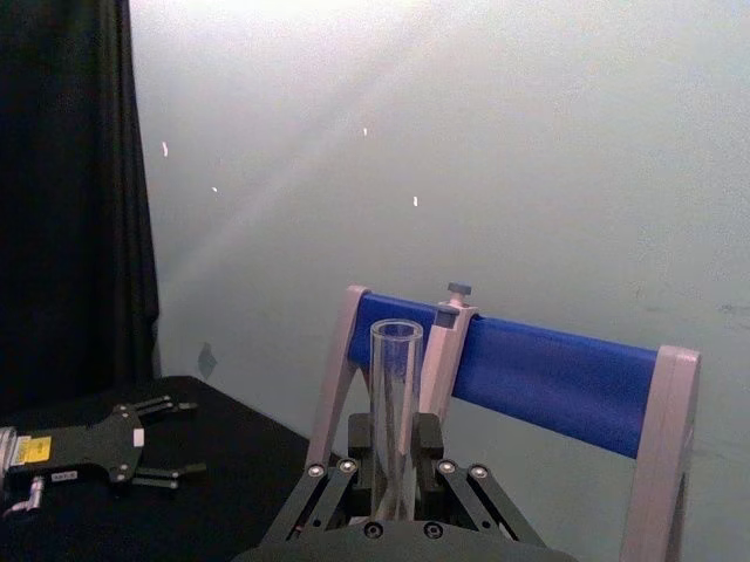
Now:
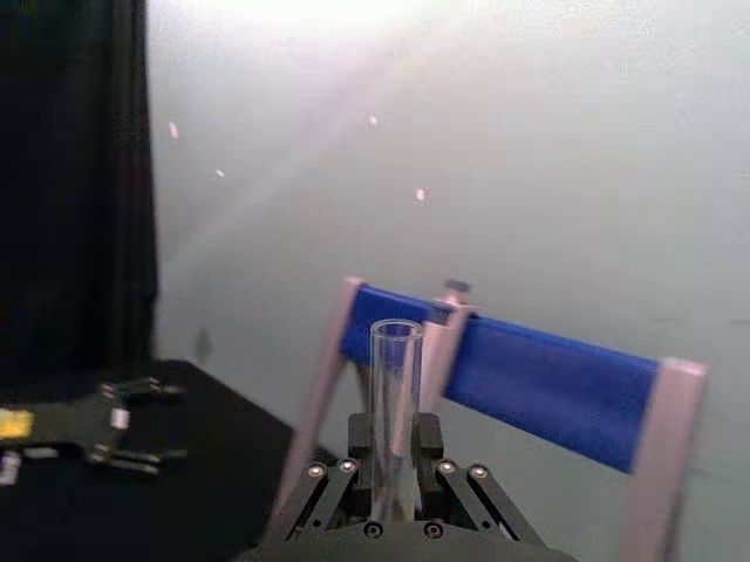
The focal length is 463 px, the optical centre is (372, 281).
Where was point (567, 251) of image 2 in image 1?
[562, 248]
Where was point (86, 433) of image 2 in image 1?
[106, 454]
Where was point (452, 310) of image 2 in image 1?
[457, 313]
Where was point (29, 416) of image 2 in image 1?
[50, 440]
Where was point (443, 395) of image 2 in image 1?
[450, 395]
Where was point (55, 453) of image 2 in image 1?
[76, 475]
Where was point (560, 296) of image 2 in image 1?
[558, 292]
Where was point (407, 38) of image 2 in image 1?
[393, 49]
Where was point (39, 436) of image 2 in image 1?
[61, 459]
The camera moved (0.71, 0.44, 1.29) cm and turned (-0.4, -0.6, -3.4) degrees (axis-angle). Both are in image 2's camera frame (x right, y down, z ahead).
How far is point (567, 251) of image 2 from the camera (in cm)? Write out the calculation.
Match in image 1: (562, 248)
Lens distortion: small
With the camera's turn undone = (562, 248) rotated by (0.4, 0.6, 3.4) degrees = (570, 256)
Shift in y = 256 - 251 = 5 px, too small to triangulate
Depth ≈ 40.8 cm
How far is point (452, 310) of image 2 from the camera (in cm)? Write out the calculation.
Match in image 1: (457, 313)
Lens distortion: small
With the camera's turn undone = (457, 313) rotated by (0.4, 0.6, 3.4) degrees = (460, 315)
Shift in x = 460 - 452 = 8 px, too small to triangulate
Depth ≈ 33.8 cm
